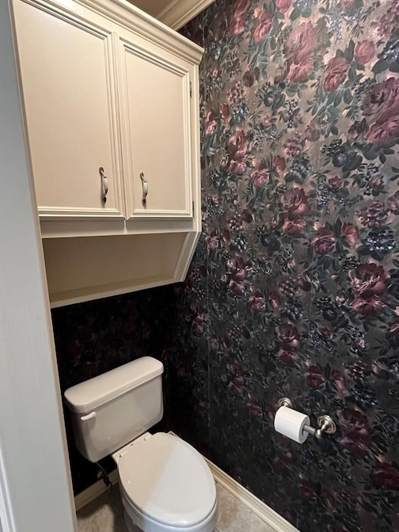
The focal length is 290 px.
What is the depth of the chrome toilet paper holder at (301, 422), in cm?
112.1
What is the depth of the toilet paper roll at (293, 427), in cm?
115.5
